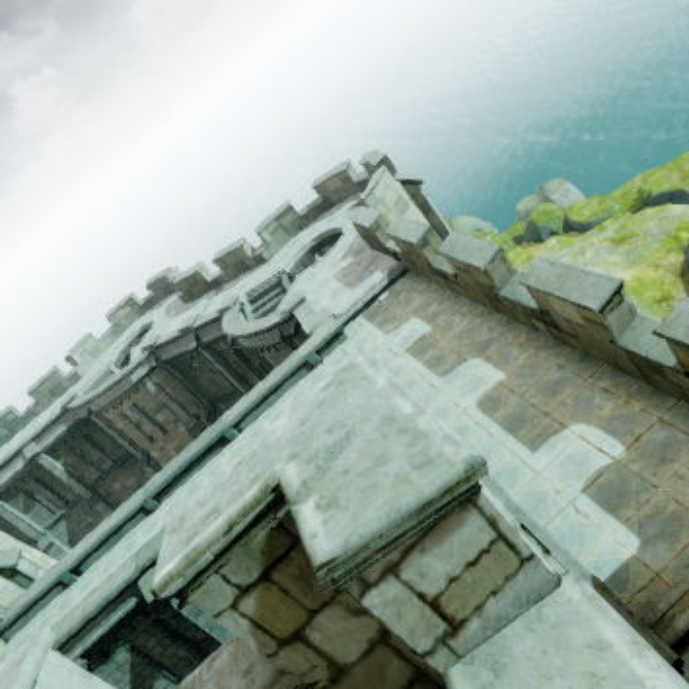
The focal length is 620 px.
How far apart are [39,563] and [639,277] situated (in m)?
26.4

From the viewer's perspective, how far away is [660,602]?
7.54m

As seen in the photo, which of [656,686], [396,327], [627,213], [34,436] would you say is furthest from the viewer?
[34,436]

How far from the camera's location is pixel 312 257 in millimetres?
31966

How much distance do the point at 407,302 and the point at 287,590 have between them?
16.2 m

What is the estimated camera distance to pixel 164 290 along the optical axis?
40.3 metres

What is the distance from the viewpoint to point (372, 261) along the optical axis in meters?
22.0

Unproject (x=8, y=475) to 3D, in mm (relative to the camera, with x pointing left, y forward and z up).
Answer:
(18761, 35600, -7307)

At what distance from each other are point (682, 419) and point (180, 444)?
29701mm

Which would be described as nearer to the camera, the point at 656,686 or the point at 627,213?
the point at 656,686

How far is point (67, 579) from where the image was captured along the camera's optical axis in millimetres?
19137

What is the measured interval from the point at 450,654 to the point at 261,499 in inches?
37.4

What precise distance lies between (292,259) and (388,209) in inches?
257

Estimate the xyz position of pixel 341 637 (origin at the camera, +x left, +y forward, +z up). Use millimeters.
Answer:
(11, 2945, -1361)

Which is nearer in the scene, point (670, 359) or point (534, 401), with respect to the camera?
point (670, 359)

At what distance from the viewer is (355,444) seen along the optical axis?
2524 mm

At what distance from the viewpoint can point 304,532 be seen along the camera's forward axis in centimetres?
222

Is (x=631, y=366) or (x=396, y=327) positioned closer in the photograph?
(x=631, y=366)

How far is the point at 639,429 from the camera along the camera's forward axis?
9987mm

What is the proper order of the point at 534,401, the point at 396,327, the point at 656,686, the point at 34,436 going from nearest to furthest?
the point at 656,686 < the point at 534,401 < the point at 396,327 < the point at 34,436

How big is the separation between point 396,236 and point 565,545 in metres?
10.8

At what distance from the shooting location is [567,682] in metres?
2.16

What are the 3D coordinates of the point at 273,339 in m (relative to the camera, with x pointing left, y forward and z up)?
(2.70, 23.97, 0.21)
